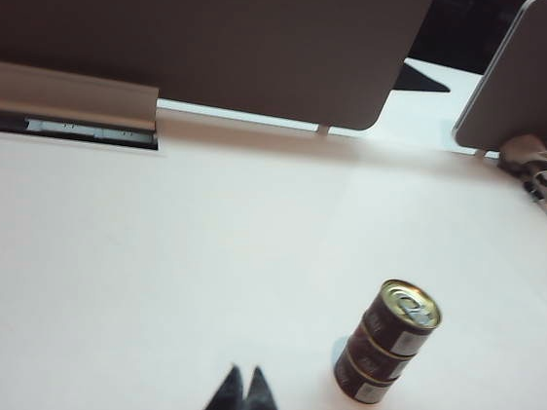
- nearest to cam (point (358, 242)|point (461, 200)): point (358, 242)
- farther from camera (point (444, 45) vs point (37, 94)): point (444, 45)
- real distance point (358, 242) to point (287, 84): 0.318 meters
- range to point (27, 104): 0.645 meters
- point (328, 323) depth value: 0.466 meters
- depth to point (287, 84): 0.758 meters
